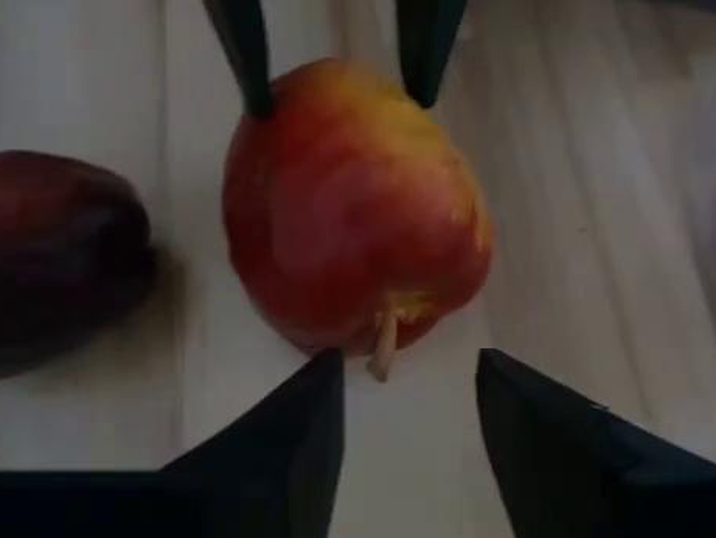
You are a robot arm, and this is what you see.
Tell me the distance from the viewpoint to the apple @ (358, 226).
11.8 centimeters
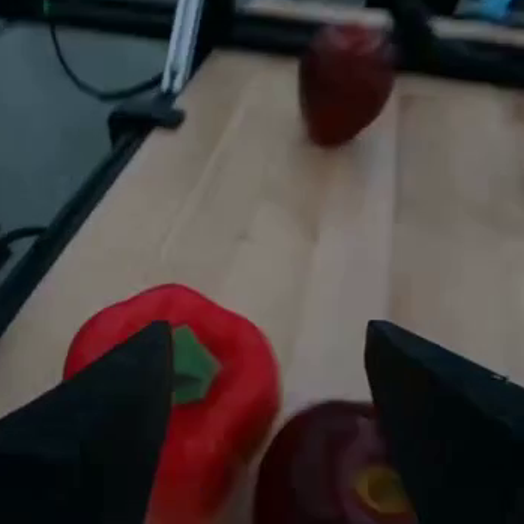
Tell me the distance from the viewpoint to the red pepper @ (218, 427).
15.5 centimeters
